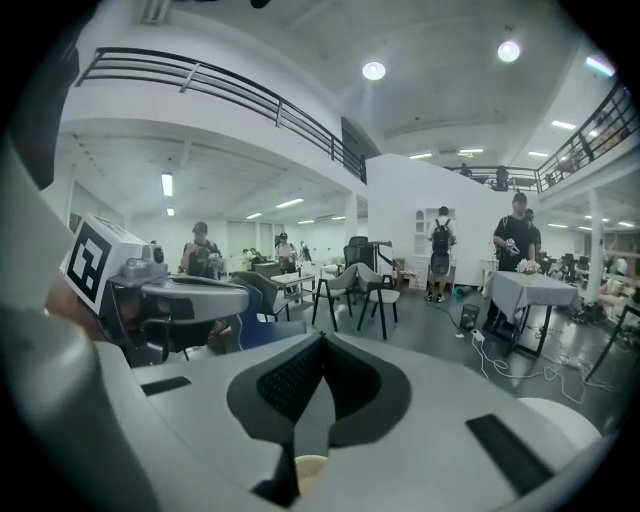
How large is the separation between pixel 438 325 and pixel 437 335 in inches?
10.90

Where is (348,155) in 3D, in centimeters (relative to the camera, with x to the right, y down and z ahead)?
(74.4, -297.3, 387.1)

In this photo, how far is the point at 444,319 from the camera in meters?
1.789

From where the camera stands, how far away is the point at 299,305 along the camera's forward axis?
258.4 cm

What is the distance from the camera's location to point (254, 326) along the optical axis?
41.40 inches

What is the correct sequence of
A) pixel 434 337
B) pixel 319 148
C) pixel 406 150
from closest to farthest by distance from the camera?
pixel 434 337
pixel 319 148
pixel 406 150

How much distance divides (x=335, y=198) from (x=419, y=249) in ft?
9.442

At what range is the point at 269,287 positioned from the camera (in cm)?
122.4

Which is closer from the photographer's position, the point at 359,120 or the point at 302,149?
the point at 302,149

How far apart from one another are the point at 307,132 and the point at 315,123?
37.8cm

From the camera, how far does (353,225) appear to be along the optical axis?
12.478 ft

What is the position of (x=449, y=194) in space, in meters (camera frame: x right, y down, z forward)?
(3.141, -1.579, 2.949)

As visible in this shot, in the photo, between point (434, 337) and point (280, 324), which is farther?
point (434, 337)

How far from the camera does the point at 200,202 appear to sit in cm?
402.3

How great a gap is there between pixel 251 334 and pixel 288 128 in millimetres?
3280

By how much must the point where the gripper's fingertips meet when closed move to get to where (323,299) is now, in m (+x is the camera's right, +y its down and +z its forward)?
(0.021, 0.749, 2.759)

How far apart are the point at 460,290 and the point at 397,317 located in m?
2.038

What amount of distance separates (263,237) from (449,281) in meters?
6.165

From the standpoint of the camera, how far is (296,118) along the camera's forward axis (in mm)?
2324

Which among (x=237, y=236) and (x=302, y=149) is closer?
(x=302, y=149)

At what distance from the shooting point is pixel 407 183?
3569mm

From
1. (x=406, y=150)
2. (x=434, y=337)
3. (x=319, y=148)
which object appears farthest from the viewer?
(x=406, y=150)

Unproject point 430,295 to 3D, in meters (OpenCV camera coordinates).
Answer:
(2.160, 0.752, 2.626)

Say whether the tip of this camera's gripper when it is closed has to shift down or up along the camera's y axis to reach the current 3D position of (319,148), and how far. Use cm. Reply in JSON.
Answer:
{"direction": "up", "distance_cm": 254.6}

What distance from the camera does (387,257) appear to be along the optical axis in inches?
120.52

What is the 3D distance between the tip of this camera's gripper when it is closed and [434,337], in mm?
2074

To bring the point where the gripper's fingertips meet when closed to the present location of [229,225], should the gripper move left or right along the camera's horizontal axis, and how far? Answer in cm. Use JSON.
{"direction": "left", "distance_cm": 355.2}
